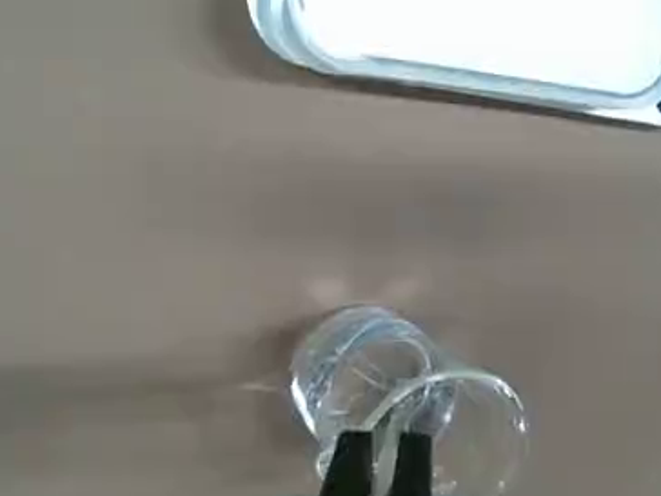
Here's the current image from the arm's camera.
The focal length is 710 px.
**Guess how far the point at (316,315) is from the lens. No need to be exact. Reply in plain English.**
I'd estimate 26 centimetres.

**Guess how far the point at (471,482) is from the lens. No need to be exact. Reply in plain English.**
I'd estimate 27 centimetres.

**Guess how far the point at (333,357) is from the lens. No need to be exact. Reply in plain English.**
I'd estimate 25 centimetres.

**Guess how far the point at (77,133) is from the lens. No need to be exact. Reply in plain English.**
I'd estimate 22 centimetres.

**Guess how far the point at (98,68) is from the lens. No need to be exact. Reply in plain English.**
I'd estimate 22 centimetres.

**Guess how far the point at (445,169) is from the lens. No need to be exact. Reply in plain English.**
I'd estimate 26 centimetres.

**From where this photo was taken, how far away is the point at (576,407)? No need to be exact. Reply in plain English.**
The camera is 30 centimetres from the point at (576,407).

